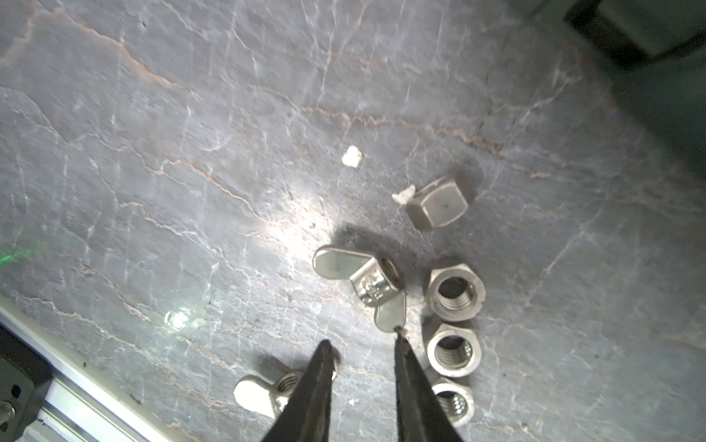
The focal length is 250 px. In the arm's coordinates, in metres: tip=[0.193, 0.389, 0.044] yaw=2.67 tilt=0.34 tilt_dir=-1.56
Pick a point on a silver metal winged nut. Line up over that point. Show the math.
Silver metal winged nut: pixel (376, 283)
Spot straight below the gripper: (367, 318)
Offset right in the picture: about 0.003 m
Offset up in the picture: about 0.017 m
Picture right, in the arm's axes = (cos(yaw), sin(yaw)) = (cos(2.67), sin(2.67)) = (-0.891, 0.454)
Picture up, in the arm's axes = (-sin(yaw), cos(yaw)) = (-0.454, -0.891)
Move = offset right * picture right + offset up * picture up = 0.003 * (-0.891, 0.454) + 0.017 * (-0.454, -0.891) = (-0.010, -0.014) m
New position = tip + move = (0.193, 0.389) + (-0.010, -0.014) = (0.183, 0.375) m
Length of the move = sqrt((-0.010)^2 + (-0.014)^2) = 0.017 m
Lined up to begin with (within 0.02 m)? 0.017 < 0.02, so yes
